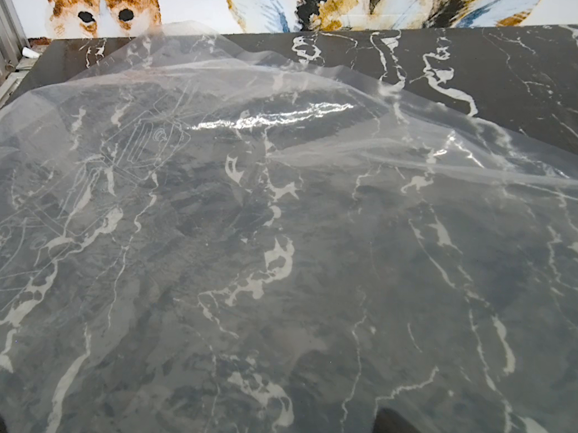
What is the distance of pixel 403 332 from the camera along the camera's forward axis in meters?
0.195

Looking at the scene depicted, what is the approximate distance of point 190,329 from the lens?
18.0 cm

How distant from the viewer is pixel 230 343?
17.8 cm

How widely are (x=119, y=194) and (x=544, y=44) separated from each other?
1.221 feet

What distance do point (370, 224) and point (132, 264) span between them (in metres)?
0.139

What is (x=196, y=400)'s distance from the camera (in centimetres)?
16.0

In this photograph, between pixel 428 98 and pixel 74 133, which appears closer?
pixel 74 133

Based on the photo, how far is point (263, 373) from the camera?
0.172m

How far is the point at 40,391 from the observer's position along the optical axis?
150 mm

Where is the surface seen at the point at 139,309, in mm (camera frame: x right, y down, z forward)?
(-78, 46, 183)

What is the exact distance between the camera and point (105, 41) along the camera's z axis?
376 millimetres

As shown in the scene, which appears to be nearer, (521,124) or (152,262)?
(152,262)

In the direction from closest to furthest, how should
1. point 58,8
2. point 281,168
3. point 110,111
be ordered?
1. point 281,168
2. point 110,111
3. point 58,8

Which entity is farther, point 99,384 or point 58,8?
point 58,8

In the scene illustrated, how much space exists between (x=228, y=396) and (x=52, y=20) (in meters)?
0.433

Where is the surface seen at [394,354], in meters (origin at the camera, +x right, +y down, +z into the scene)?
(0.044, 0.059, 0.187)

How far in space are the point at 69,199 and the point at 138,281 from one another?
0.084 metres

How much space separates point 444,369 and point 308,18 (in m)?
0.342

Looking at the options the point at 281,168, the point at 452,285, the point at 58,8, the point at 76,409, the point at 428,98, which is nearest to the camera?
the point at 76,409

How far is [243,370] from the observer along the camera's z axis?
6.76 inches

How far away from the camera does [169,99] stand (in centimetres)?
30.3

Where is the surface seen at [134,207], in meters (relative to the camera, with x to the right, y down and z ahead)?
(-0.100, -0.005, 0.225)

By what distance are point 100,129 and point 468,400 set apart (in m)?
0.277
